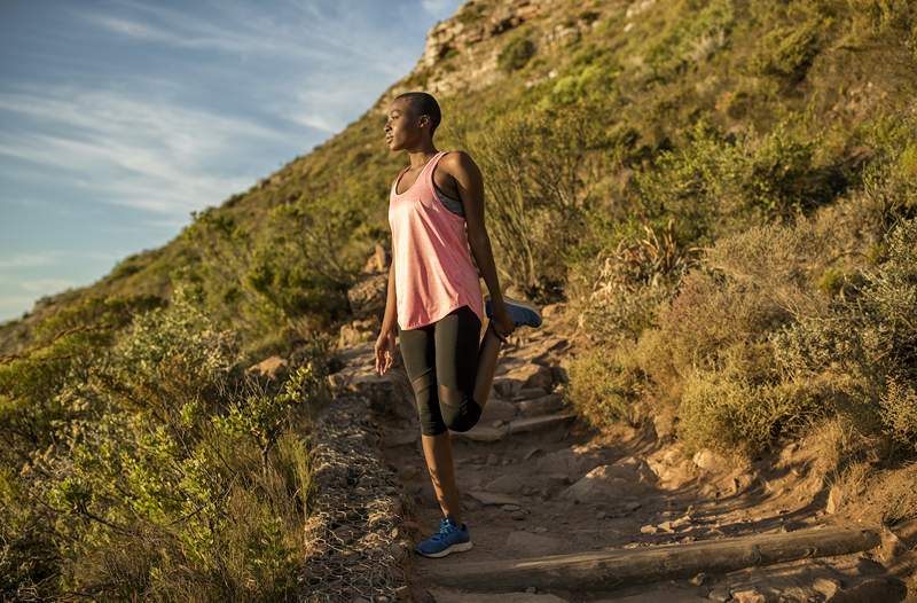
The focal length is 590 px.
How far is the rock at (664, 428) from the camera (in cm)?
483.4
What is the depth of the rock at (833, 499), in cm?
341.2
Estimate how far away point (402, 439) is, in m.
5.49
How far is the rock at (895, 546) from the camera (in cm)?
287.9
